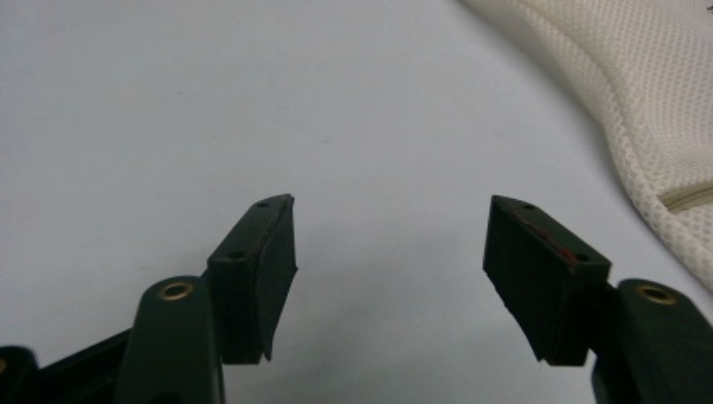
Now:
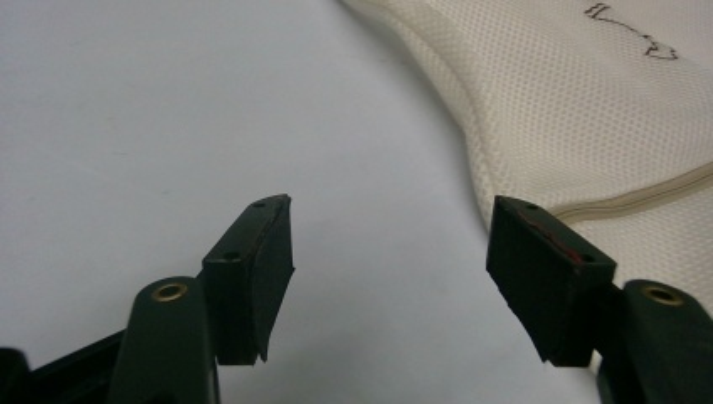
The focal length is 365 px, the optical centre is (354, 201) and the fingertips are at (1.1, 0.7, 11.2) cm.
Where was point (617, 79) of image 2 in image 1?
out of view
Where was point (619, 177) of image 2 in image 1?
out of view
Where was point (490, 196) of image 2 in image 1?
[641, 177]
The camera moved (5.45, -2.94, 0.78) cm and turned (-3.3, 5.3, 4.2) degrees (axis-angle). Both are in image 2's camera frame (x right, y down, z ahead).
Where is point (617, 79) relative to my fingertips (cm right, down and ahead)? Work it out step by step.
Same point in image 1: out of view, so can't triangulate
Estimated depth ≈ 24.3 cm
Right of the camera ≈ 17.7 cm
Down from the camera ≈ -8.2 cm
Offset = (right, down, depth) - fingertips = (17.7, -8.2, 24.3) - (1.1, 0.7, 11.2) = (16.6, -8.9, 13.1) cm
Between the fingers? no
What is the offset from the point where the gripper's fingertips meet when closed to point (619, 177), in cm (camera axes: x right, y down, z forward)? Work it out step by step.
Same point in image 1: out of view, so can't triangulate
Estimated depth ≈ 20.1 cm
Right of the camera ≈ 14.8 cm
Down from the camera ≈ -1.3 cm
Offset = (right, down, depth) - fingertips = (14.8, -1.3, 20.1) - (1.1, 0.7, 11.2) = (13.7, -2.0, 8.9) cm
Between the fingers? no
